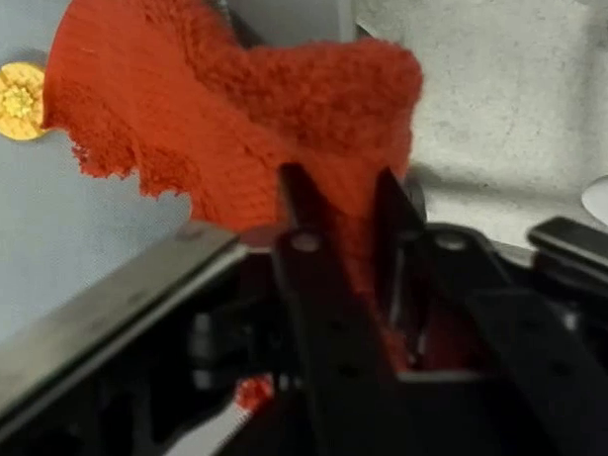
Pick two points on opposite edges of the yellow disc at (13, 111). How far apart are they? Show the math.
True size ~ 7.0 cm
Edge pixels: (13, 62), (14, 138)
Apparent size = sqrt((14 - 13)**2 + (138 - 62)**2) = 76 px
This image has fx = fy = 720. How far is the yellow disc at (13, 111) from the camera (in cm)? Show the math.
Distance = focal length * true size / apparent size = 720 * 7.0 / 76 = 66.3 cm
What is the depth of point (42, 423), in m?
0.085
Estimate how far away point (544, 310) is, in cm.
10.1
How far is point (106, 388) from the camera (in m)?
0.094
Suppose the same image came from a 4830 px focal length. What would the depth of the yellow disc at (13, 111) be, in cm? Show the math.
Distance = focal length * true size / apparent size = 4830 * 7.0 / 76 = 444.9 cm
